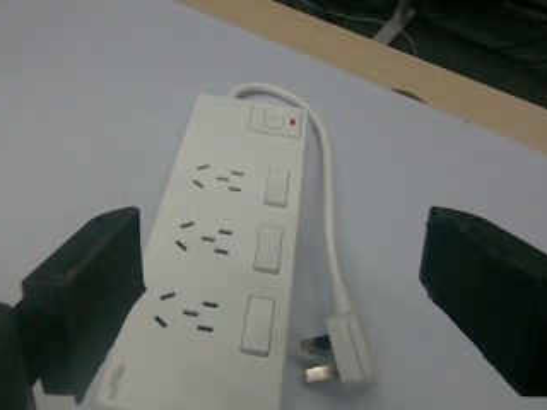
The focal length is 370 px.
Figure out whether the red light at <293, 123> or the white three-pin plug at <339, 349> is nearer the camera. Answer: white three-pin plug
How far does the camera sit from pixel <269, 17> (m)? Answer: 0.42
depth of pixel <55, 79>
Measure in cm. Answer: 31
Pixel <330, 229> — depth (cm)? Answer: 23
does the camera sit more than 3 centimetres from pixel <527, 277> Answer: Yes
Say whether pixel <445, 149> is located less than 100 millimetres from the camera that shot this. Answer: No
